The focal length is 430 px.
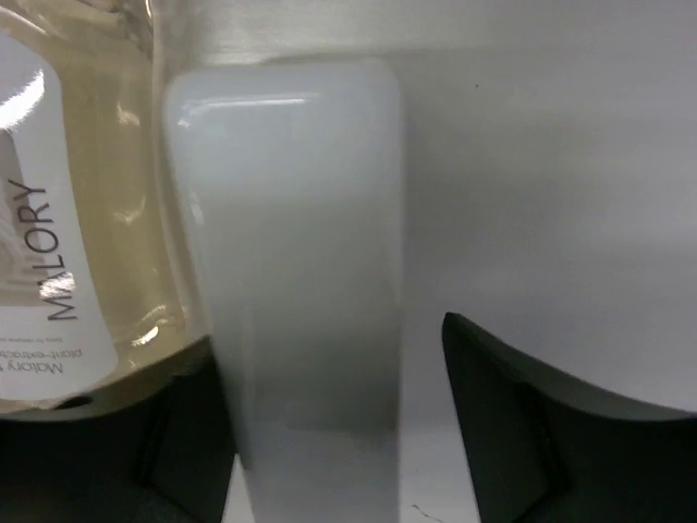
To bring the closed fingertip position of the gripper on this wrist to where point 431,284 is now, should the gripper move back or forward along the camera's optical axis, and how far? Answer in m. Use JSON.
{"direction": "forward", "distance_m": 0.022}

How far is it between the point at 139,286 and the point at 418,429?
0.476 ft

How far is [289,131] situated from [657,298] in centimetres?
16.8

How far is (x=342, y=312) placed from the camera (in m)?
0.098

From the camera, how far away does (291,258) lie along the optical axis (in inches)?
3.60

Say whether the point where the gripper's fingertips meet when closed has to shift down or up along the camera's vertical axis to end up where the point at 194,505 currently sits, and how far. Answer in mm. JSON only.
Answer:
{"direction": "down", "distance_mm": 32}

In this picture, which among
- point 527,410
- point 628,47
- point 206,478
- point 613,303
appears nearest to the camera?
point 527,410

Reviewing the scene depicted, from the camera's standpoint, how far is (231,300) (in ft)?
0.308

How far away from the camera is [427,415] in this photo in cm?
20.4

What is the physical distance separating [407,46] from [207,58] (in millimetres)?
64

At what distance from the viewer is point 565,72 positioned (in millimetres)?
135

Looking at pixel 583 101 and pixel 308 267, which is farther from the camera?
pixel 583 101

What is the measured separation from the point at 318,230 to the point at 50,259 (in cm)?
8.3

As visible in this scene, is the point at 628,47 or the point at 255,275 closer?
the point at 255,275

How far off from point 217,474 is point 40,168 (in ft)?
0.293

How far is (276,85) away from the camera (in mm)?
83

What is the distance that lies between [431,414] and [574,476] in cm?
14.8

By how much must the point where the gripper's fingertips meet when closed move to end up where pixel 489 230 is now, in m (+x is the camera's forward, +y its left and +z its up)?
(0.011, -0.053, 0.033)

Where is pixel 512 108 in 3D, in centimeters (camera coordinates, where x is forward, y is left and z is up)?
(14.1, -5.3, 5.2)

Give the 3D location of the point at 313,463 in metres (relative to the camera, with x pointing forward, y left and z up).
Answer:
(0.118, 0.011, -0.055)

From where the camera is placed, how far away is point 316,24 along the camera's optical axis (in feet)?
0.430

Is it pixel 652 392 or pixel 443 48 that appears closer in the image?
pixel 443 48

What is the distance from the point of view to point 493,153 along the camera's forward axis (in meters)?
0.147

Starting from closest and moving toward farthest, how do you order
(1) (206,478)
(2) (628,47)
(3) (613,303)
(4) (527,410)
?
1. (4) (527,410)
2. (1) (206,478)
3. (2) (628,47)
4. (3) (613,303)

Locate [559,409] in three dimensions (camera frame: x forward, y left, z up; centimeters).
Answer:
(6.7, -3.3, -2.3)

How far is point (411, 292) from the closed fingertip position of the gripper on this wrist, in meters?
0.036

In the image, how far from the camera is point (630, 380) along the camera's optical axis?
19.1cm
